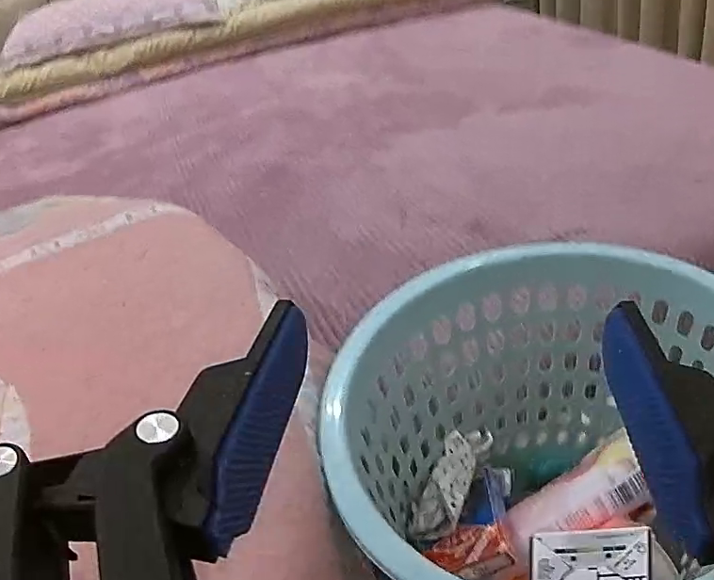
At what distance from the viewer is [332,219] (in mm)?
787

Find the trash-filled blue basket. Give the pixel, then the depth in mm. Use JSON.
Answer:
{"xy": [556, 316], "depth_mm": 398}

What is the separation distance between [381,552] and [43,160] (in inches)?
48.53

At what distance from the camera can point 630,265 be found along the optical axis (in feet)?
1.168

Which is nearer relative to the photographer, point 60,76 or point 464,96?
point 464,96

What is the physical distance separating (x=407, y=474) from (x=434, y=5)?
1714mm

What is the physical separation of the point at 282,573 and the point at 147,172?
0.924 metres

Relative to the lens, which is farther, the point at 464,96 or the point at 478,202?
the point at 464,96

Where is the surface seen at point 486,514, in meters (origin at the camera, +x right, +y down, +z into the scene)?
(0.077, 0.150, 0.354)

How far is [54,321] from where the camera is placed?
35.9cm

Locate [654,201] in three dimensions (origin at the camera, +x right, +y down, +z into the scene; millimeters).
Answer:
(400, -111, 704)

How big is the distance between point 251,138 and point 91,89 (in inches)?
28.32

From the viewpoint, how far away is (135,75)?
1.484m

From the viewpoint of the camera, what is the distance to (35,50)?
142.2 centimetres

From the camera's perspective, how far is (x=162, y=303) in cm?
36.1

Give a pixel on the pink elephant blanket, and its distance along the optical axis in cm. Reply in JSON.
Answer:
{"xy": [19, 316], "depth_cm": 36.6}

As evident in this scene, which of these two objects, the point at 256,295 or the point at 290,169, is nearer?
the point at 256,295

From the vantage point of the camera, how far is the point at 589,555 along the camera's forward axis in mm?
224

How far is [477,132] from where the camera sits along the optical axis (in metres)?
0.950
